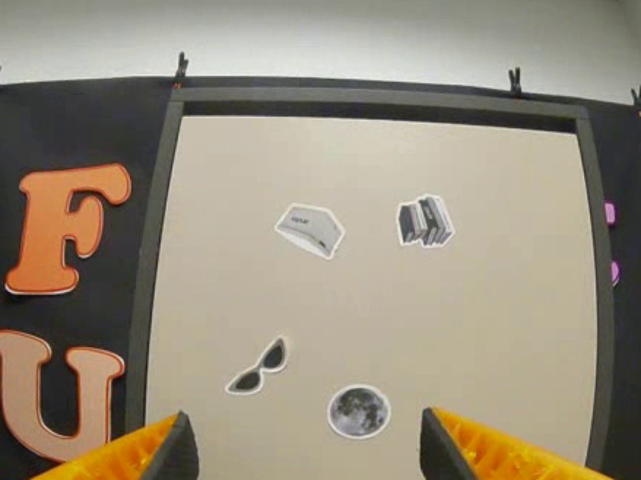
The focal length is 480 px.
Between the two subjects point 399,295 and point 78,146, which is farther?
point 78,146

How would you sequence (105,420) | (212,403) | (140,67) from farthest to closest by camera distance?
(140,67) → (105,420) → (212,403)

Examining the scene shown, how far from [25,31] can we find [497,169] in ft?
6.012

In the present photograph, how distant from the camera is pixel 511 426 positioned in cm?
30.9

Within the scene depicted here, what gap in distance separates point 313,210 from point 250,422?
0.187 metres

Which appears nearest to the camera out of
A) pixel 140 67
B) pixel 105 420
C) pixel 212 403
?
pixel 212 403

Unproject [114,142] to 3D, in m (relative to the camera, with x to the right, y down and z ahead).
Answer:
(-0.490, -0.263, 1.044)

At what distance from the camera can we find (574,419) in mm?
307

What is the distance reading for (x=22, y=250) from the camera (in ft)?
3.143

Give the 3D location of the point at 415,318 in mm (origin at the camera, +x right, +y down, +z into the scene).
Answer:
(69, 66, 339)

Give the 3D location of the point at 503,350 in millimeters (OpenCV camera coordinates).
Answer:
(135, 95, 328)

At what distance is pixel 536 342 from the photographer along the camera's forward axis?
1.078ft

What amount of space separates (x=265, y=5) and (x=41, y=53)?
830 millimetres

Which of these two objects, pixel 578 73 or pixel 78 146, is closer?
pixel 78 146

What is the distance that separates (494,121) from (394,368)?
250 millimetres

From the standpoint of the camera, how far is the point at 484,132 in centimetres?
38.3

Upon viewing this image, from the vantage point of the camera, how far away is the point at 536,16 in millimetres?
1540

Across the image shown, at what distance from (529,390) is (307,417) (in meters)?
0.165

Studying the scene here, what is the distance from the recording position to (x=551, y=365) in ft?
1.056

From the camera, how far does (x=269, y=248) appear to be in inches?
14.04

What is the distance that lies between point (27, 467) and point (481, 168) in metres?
1.128

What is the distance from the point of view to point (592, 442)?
298 millimetres

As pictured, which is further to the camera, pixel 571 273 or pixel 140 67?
pixel 140 67
